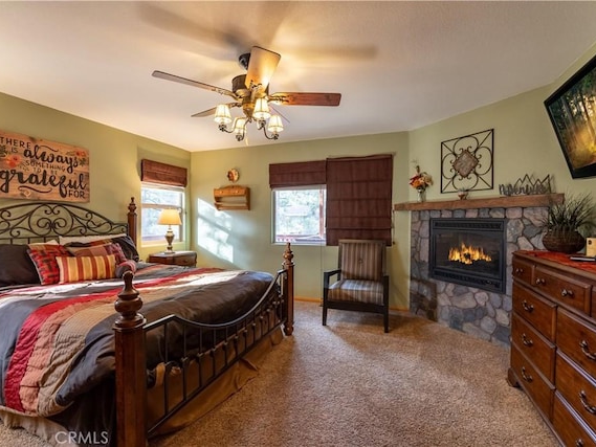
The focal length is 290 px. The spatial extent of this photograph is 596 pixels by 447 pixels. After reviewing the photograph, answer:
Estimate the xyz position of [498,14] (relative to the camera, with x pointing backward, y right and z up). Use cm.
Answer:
(-169, 118, 123)

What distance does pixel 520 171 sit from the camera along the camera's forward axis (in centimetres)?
278

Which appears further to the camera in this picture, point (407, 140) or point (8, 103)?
point (407, 140)

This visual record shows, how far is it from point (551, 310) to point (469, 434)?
86 centimetres

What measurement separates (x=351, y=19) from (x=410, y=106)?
1.61 meters

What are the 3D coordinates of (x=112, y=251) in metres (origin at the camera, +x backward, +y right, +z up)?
(-2.96, -1.83, -0.28)

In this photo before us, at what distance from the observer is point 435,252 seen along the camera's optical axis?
11.7ft

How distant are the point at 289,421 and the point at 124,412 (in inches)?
36.9

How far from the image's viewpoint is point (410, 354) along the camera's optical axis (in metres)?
2.68

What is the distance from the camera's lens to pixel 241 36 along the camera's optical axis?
194 cm

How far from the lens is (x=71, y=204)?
3444 millimetres

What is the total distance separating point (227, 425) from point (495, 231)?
294 centimetres

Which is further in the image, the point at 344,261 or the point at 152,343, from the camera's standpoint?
the point at 344,261

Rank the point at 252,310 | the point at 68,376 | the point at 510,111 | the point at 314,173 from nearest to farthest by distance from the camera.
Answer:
the point at 68,376
the point at 252,310
the point at 510,111
the point at 314,173

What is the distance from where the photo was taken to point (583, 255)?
1.81 metres

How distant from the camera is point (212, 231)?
16.6ft

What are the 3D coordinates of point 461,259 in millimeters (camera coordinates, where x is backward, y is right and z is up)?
(-3301, 1879, -408)

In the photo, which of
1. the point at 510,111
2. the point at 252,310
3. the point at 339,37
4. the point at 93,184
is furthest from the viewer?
the point at 93,184

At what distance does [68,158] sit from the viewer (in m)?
3.36

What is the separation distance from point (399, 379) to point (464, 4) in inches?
99.9

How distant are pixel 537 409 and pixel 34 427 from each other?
9.72 feet

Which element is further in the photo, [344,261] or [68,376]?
[344,261]

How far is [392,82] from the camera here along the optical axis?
256 centimetres
